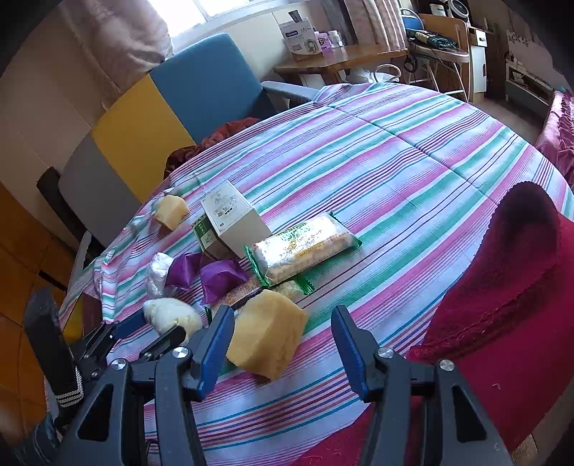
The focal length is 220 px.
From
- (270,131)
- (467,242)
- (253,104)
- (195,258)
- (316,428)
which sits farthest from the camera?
(253,104)

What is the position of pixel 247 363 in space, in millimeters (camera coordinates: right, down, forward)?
(-24, 80, 140)

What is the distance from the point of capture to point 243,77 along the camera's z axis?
0.71 m

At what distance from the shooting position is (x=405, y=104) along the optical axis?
338 mm

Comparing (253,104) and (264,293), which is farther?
(253,104)

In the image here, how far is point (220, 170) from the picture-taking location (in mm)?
423

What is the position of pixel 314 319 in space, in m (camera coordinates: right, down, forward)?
(0.030, 0.064, 0.197)

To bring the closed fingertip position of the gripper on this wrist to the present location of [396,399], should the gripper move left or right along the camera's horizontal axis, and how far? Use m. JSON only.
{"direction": "right", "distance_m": 0.034}

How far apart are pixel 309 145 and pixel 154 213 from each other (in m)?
0.34

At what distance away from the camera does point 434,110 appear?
0.30m

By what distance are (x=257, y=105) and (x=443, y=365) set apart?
3.326 ft

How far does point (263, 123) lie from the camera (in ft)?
1.51

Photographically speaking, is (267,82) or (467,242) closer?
(467,242)

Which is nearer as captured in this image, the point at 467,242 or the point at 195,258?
the point at 467,242

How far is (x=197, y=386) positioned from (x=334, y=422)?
0.457 feet

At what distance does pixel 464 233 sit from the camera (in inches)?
6.83

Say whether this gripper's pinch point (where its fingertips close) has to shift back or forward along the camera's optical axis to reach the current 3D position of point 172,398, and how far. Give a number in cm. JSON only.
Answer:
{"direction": "back", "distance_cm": 7.9}

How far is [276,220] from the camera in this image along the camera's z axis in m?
0.29

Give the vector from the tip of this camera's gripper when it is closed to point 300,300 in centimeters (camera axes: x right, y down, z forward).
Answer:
(1.7, 1.2, 8.2)

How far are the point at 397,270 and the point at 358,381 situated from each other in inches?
5.89

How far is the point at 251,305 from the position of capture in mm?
169

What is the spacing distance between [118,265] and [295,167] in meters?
0.44

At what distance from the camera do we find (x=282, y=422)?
0.15 metres

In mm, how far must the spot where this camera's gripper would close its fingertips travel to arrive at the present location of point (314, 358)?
79

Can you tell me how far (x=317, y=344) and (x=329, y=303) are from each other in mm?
40

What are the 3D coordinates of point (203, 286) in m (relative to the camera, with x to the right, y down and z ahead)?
(-0.084, 0.038, 0.222)

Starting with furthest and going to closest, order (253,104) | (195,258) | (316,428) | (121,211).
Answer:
(121,211) → (253,104) → (195,258) → (316,428)
